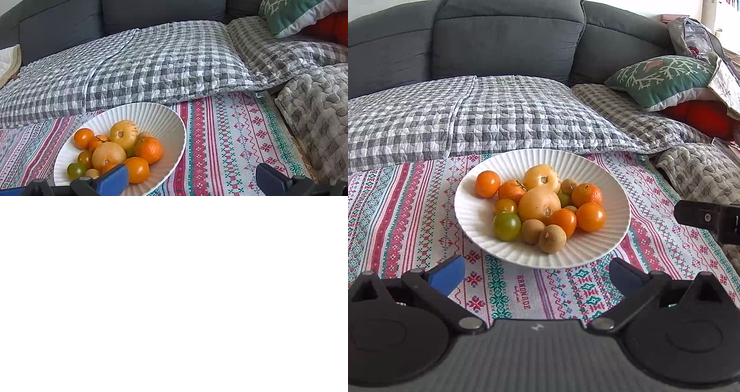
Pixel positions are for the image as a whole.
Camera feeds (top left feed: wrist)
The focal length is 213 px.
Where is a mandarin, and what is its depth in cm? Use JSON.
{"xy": [148, 150], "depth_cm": 26.7}
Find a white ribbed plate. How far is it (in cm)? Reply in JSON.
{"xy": [176, 148], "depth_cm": 27.3}
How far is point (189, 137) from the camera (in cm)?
33.8
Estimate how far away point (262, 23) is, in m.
0.661
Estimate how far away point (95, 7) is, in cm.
84.5
